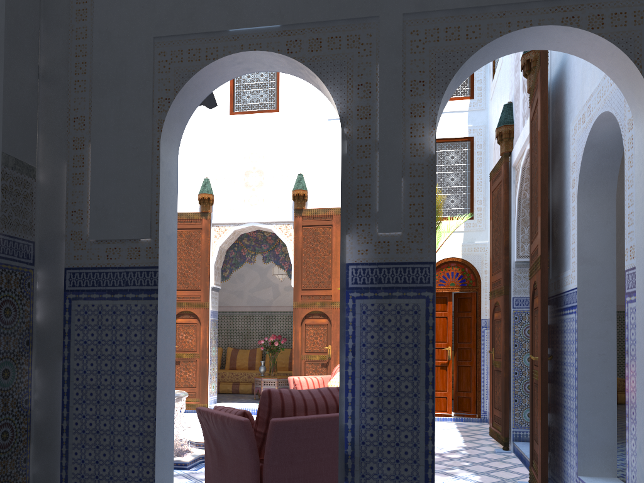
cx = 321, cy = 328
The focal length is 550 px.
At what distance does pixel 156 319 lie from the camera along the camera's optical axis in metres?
2.10

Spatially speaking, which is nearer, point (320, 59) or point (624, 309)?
point (320, 59)

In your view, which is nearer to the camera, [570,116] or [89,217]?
[89,217]

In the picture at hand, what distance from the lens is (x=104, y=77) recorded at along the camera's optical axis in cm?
216

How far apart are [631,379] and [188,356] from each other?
5.62m

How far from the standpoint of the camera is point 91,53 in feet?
7.15

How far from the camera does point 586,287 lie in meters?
2.73

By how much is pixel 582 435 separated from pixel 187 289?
5.24 metres

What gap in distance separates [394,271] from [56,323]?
135cm

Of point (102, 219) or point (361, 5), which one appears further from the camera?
point (102, 219)

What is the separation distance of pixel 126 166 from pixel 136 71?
0.37m

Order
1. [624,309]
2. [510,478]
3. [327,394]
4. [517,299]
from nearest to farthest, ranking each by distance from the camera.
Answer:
[327,394], [510,478], [517,299], [624,309]

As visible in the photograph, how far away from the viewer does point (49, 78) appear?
2.22m

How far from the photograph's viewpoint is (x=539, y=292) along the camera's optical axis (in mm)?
3030

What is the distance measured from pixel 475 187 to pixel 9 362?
5543 mm

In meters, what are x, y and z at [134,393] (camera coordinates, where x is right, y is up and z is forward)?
(-0.72, -0.25, 2.11)

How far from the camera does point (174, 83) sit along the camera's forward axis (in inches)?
83.2

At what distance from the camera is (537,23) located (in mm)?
1885

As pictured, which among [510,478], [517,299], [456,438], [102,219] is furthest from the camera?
[456,438]

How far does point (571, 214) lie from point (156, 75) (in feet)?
6.86

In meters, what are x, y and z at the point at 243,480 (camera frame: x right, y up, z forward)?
(-0.38, -0.75, 2.70)

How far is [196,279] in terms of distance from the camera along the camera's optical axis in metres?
6.91

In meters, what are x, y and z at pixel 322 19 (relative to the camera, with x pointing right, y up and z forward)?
(0.00, 1.13, 2.01)
